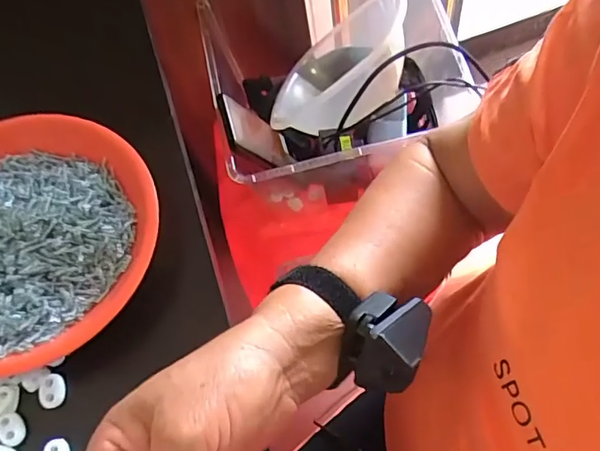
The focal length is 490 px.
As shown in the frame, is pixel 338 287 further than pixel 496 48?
No

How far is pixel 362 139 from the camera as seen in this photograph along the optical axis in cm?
68.5

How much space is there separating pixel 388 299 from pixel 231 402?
10.5 centimetres

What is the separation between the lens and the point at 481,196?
13.45 inches

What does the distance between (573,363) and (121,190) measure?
1.066 feet

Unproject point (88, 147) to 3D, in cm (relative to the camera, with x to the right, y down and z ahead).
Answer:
(-15.5, -5.3, 40.5)

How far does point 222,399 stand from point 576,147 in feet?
0.616

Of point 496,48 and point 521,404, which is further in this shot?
point 496,48

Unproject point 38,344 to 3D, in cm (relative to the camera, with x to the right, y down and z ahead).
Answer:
(-16.9, 8.2, 33.8)

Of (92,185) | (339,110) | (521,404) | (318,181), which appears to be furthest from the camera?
(318,181)

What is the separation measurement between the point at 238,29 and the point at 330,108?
0.826ft

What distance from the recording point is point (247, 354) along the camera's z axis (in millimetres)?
230

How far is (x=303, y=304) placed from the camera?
25.8 cm

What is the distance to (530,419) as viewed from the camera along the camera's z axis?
0.207 meters

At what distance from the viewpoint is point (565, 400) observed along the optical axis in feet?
0.639

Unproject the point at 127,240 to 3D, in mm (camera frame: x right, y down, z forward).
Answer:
(-119, 14, 367)

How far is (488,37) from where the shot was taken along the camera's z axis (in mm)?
1329

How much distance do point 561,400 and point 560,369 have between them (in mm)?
13

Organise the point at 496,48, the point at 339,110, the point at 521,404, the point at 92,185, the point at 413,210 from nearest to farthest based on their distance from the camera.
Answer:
the point at 521,404
the point at 413,210
the point at 92,185
the point at 339,110
the point at 496,48

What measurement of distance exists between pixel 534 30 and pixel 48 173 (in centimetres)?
135.4

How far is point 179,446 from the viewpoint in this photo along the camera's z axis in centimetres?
20.0

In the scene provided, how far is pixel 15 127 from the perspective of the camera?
409 millimetres
